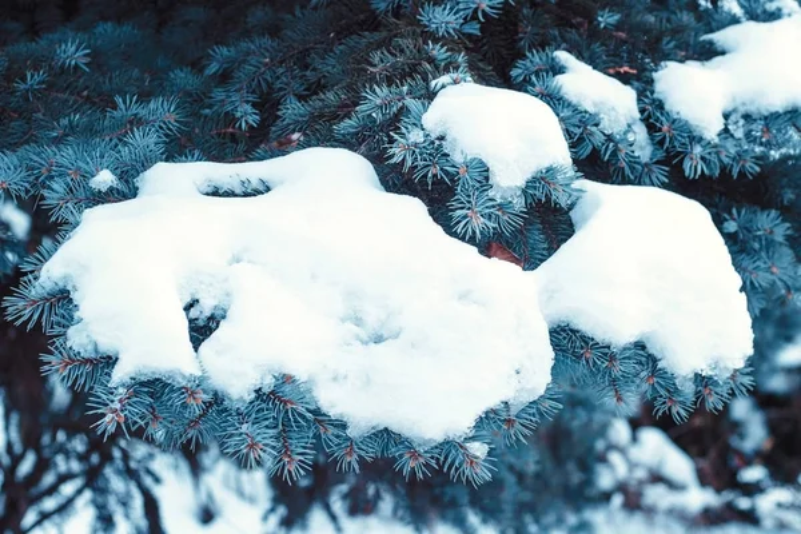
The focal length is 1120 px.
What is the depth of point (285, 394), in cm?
96.8
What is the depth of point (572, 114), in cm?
121.3
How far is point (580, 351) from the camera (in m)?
1.063
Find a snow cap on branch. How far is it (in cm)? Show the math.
Location: (305, 293)
Endpoints: (68, 240), (549, 349)
Apparent span = sqrt((549 - 68)^2 + (349 - 240)^2) = 493 px
Physical span ≈ 44.0 cm
Depth = focal length * physical span / apparent span = 1120 * 44.0 / 493 = 100.0 cm
